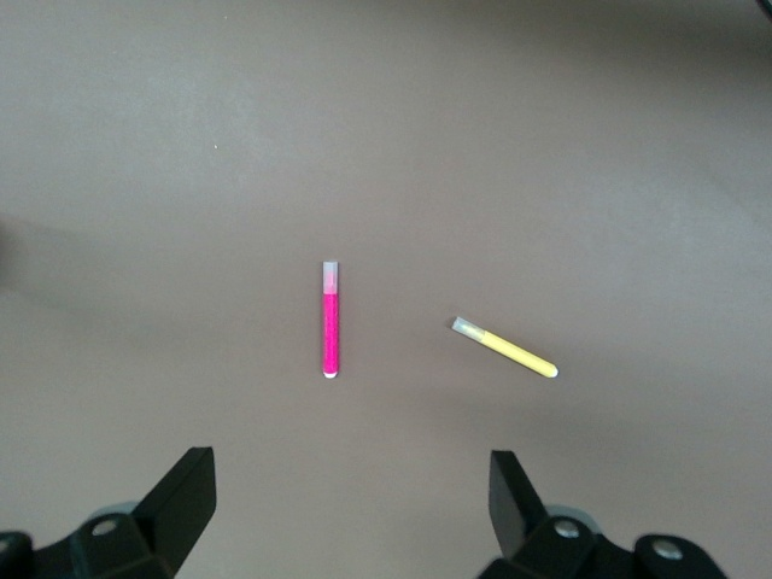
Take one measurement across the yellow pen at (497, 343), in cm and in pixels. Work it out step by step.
Actual size ≈ 13.4 cm
Edges: (453, 321), (557, 374)
Apparent size = √((557 − 453)² + (374 − 321)²) = 117 px
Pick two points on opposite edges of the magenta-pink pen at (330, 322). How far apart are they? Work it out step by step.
Actual size ≈ 13.1 cm
Edges: (330, 262), (330, 378)
Apparent size = 378 − 262 = 116 px
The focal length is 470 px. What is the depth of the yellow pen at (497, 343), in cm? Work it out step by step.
Depth = focal length × actual size ÷ apparent size = 470 × 13.4 ÷ 117 = 53.8 cm
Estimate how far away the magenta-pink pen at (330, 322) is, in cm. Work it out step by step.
Depth = focal length × actual size ÷ apparent size = 470 × 13.1 ÷ 116 = 53.1 cm
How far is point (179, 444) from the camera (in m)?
0.555
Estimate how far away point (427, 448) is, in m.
0.554
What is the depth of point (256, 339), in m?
0.534
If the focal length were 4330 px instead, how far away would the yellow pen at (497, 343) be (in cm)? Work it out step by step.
Depth = focal length × actual size ÷ apparent size = 4330 × 13.4 ÷ 117 = 495.9 cm
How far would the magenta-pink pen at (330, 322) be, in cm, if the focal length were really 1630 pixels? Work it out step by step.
Depth = focal length × actual size ÷ apparent size = 1630 × 13.1 ÷ 116 = 184.1 cm
